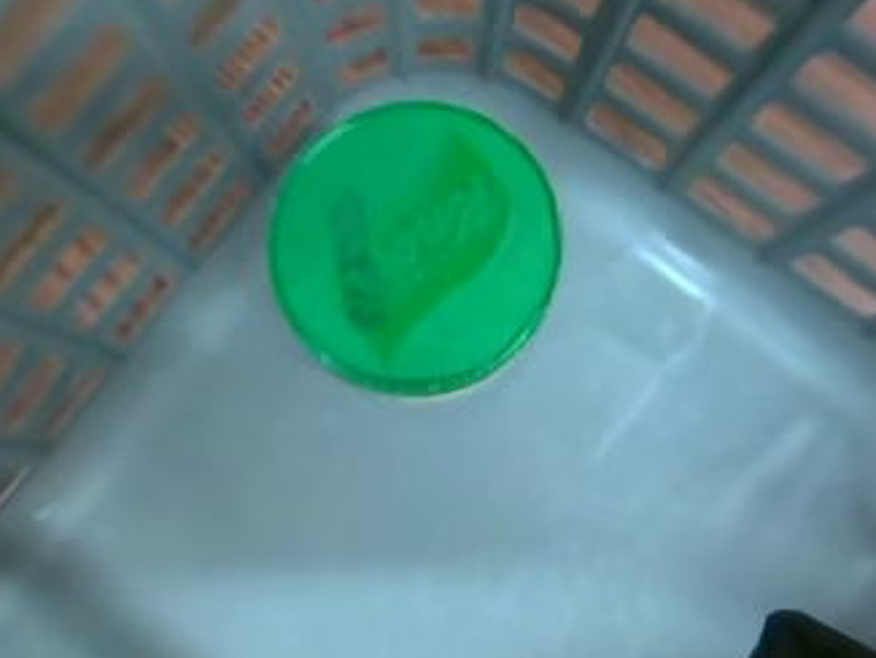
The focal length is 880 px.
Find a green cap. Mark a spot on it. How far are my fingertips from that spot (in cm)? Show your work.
Where the fingertips would meet: pixel (314, 649), depth ≈ 9.5 cm
Green cap: pixel (413, 252), depth ≈ 19.6 cm
Forward = object depth - fingertip depth = 19.6 - 9.5 = 10.1 cm
Right of the fingertips ≈ 2.1 cm
Down from the fingertips ≈ -5.3 cm
Straight-line distance = √(forward² + right² + down²) = √(10.1² + 2.1² + (-5.3)²) = 11.6 cm
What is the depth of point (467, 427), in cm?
27.0
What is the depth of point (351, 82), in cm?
26.7
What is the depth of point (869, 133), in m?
0.182
